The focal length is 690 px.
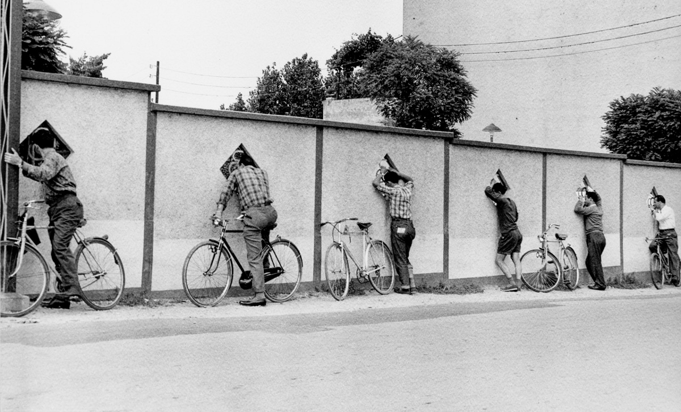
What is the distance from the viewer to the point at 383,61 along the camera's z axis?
110 feet

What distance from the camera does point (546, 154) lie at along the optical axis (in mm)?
14250

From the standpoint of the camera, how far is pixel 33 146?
794cm

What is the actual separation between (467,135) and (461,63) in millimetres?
3674

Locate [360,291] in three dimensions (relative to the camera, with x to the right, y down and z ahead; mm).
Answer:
(322, 1371, 11008)

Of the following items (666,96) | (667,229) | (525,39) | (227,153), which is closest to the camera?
(227,153)

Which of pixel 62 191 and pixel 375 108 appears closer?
pixel 62 191

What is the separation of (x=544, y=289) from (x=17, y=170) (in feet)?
31.3

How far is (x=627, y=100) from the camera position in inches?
826

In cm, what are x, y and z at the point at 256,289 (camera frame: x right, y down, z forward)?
(-113, 112, 923)

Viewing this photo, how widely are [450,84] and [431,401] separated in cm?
2733

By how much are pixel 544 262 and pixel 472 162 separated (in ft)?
8.26

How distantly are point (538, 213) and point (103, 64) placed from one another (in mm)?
23137

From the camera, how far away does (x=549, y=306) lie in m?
10.8

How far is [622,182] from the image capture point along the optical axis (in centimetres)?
1573

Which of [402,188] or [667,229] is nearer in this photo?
[402,188]

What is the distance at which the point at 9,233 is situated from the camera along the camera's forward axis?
25.3 feet

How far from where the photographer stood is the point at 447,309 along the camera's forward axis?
9836 millimetres

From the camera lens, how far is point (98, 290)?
8.47 metres

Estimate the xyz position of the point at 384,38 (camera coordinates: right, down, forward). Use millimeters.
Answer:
(3229, -12250, 50531)

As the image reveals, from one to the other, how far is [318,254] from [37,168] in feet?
14.5

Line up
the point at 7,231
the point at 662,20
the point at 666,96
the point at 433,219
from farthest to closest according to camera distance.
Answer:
the point at 662,20
the point at 666,96
the point at 433,219
the point at 7,231

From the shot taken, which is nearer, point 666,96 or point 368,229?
point 368,229
